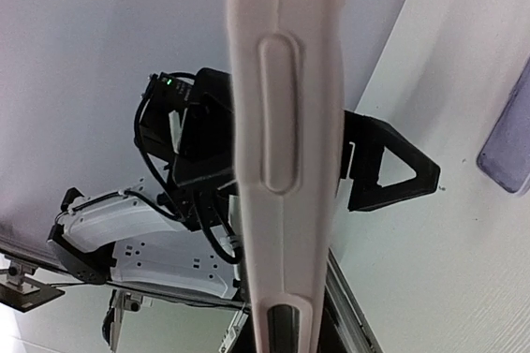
distance left right from fingers to the phone at 515,153? A rough figure will do. 232 millimetres to the right
How far forward of the tool tip is the phone at 515,153, along the tool axis? A rough figure will do. 188 millimetres
